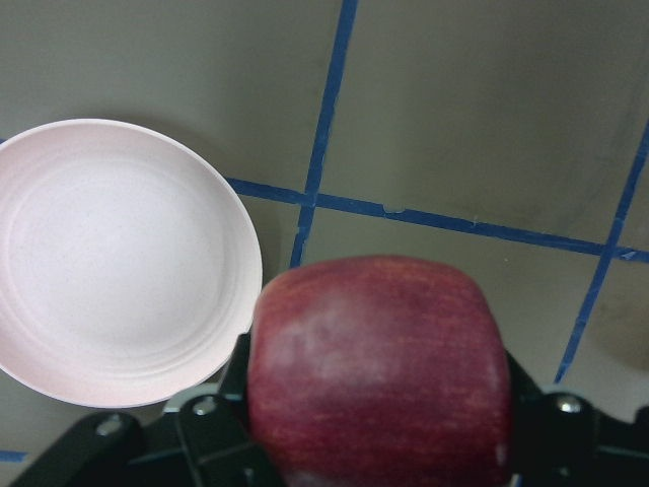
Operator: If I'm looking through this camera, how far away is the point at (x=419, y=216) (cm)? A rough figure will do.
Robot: Depth: 35 cm.
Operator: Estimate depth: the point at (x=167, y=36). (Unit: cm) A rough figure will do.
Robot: Depth: 30 cm.
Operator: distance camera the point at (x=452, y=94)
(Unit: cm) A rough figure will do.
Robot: Approximately 33 cm.
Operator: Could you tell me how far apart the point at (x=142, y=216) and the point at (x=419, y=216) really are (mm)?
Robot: Straight line: 197 mm.
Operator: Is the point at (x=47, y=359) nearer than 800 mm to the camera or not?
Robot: Yes
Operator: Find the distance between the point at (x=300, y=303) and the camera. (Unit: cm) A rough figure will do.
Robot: Close to 13 cm.
